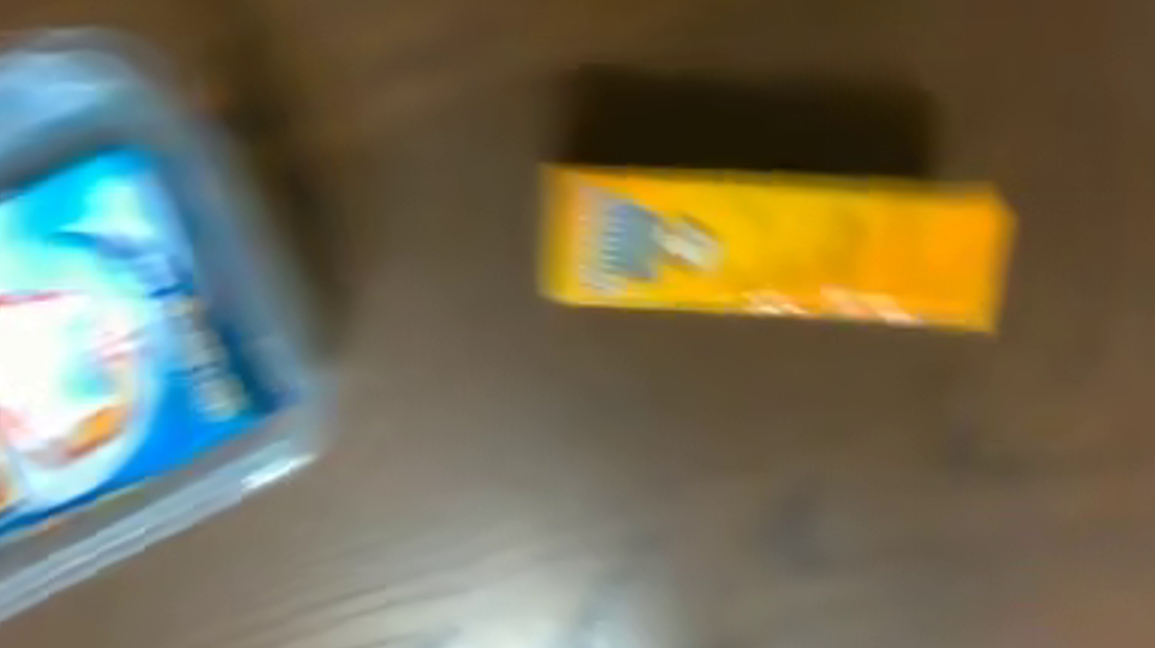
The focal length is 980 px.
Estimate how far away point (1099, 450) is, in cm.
37.8
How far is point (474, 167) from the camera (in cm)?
35.3
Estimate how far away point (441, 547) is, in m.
0.38
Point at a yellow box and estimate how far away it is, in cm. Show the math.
Location: (670, 239)
Edges: (544, 232), (1004, 259)
Size in pixels = sqrt((1004 - 544)^2 + (259 - 232)^2) = 461 px
Physical size ≈ 14.4 cm
Distance = focal length * physical size / size in pixels = 980 * 14.4 / 461 = 30.6 cm
